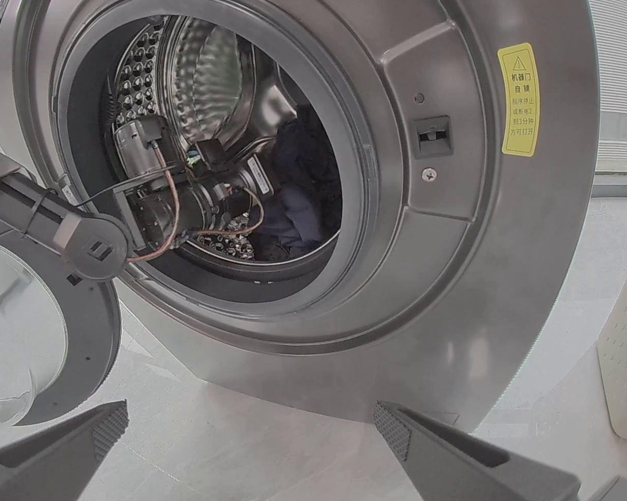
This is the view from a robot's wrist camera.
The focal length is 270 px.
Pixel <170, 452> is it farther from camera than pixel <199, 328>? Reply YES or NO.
YES

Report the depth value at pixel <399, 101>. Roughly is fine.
13 cm

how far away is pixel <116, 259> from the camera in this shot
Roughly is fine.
17 cm

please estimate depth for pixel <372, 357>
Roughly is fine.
28 cm

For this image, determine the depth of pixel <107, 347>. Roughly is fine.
30 cm

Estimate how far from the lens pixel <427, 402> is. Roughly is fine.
32 cm

